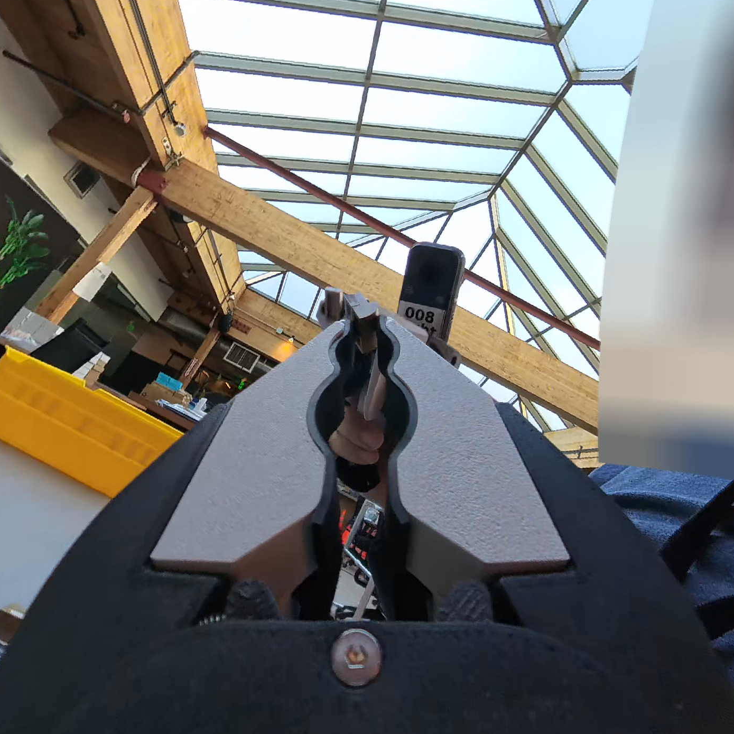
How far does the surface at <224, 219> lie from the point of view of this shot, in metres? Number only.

4.88

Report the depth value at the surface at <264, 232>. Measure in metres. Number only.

4.93

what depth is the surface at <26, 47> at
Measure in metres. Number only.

4.06

